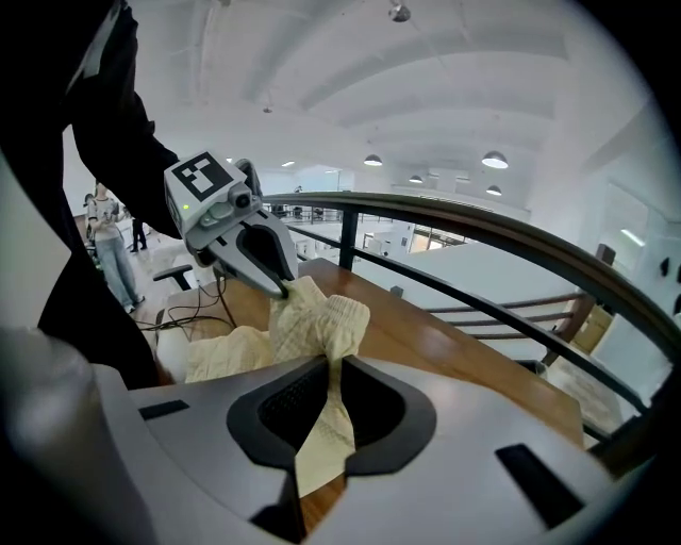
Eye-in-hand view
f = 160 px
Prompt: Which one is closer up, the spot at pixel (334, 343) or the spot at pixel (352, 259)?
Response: spot at pixel (334, 343)

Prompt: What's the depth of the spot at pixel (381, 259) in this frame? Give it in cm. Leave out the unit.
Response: 63.5

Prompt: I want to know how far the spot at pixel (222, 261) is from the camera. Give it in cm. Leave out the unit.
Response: 15.5

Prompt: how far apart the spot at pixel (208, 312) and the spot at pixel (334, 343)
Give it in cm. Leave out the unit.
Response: 39.8

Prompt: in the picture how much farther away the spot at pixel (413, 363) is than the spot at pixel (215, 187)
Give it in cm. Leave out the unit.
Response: 12.8

